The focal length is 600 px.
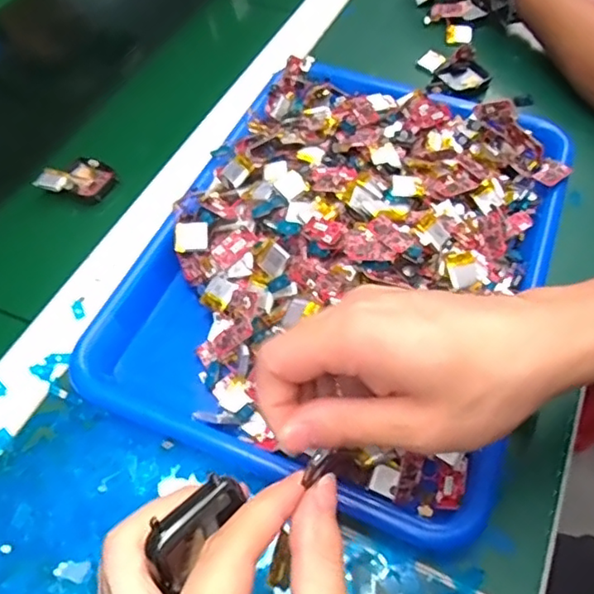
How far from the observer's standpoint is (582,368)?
23.7 centimetres

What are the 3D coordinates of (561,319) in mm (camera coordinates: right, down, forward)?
(110, 9, 247)

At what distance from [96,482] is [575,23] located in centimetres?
49.2

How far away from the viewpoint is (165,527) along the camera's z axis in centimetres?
20.1

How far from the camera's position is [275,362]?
0.803ft

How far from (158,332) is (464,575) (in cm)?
22.6

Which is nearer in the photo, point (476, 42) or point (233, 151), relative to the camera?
point (233, 151)

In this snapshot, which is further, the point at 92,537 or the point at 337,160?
the point at 337,160

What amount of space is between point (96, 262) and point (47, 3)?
1045mm

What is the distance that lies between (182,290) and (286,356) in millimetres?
178

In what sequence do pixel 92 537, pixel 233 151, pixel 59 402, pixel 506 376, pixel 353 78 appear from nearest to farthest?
1. pixel 506 376
2. pixel 92 537
3. pixel 59 402
4. pixel 233 151
5. pixel 353 78

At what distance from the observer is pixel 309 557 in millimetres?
211

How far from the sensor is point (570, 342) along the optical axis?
0.238 m

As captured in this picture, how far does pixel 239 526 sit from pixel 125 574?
40 millimetres

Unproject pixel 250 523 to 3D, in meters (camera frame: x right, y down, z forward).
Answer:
(-0.016, 0.076, 0.206)

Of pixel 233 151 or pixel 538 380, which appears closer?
pixel 538 380

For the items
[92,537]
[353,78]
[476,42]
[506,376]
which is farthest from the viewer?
[476,42]

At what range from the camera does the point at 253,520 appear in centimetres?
20.6

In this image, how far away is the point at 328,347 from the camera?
0.232 m

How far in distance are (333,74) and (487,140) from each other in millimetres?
137

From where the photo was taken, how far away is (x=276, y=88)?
1.583 feet

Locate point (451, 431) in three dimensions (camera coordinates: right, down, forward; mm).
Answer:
(60, 52, 233)

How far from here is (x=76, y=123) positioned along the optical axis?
104.8cm
